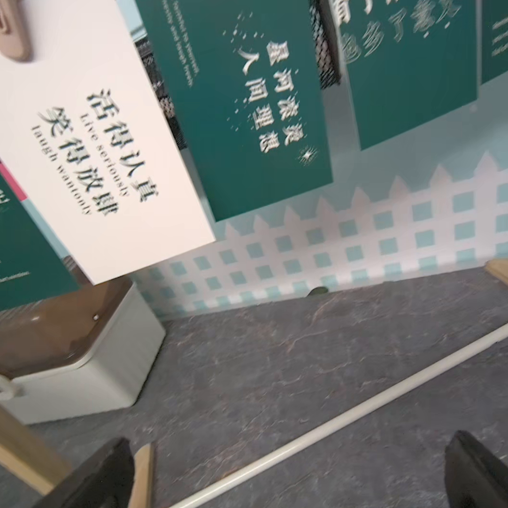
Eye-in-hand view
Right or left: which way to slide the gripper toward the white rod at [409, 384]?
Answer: right
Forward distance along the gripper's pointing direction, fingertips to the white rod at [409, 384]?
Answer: about 253 mm
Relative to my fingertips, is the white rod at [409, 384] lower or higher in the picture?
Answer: higher
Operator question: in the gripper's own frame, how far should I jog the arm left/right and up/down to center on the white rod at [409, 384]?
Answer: right by 153 mm and down by 210 mm
